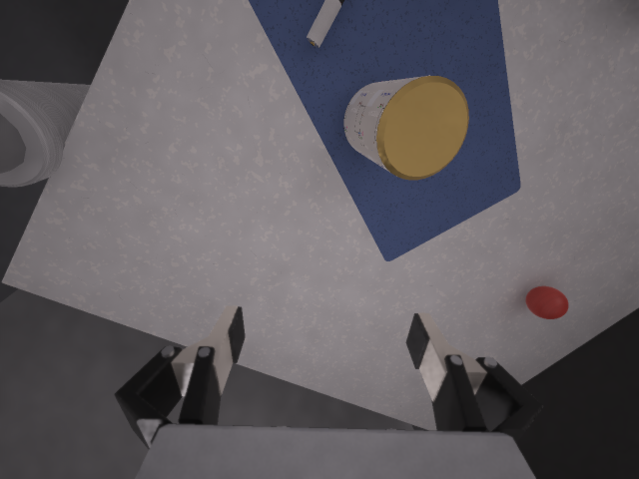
Please report the distance between the lens and the point at column 531, row 101. In mm, please. Number only. Answer: 309
Please report the distance between the lens and the battery at column 323, row 22. In mm, please. Number only. Answer: 230
Please report the distance between the lens and the can at column 408, row 124. In mm, please. Number only. Answer: 190
Please report the distance between the lens and the ball at column 547, row 302. In mm, please. Number only. Answer: 433
Please report the distance between the lens and the point at column 588, row 396. In mm, please. Number only. Answer: 555
Please report the distance between the lens and the point at column 616, row 23. In mm, please. Number only. Answer: 284
What's the range from the camera to the point at column 552, row 142? In mm, please. Number only. Answer: 340
